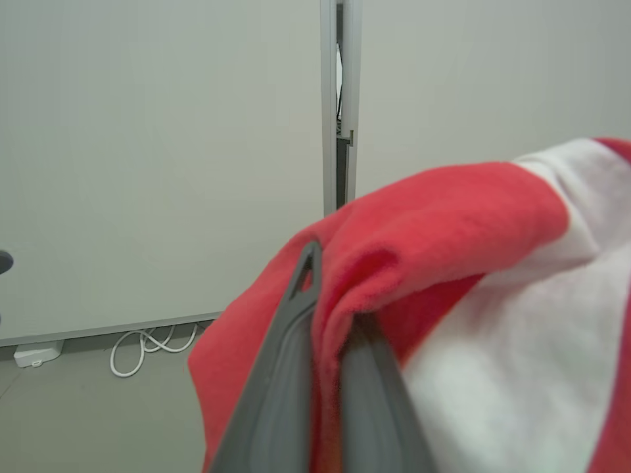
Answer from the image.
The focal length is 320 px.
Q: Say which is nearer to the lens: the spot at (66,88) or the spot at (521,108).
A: the spot at (66,88)
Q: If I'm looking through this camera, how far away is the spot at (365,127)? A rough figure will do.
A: 69 centimeters
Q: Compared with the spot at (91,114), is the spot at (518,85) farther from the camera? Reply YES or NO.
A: YES
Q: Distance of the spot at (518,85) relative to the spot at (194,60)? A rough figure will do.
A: 70 centimeters
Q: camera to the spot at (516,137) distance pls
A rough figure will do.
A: 76 centimeters
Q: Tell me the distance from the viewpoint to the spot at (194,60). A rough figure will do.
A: 59 centimeters
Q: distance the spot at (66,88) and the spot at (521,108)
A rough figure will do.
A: 95 centimeters
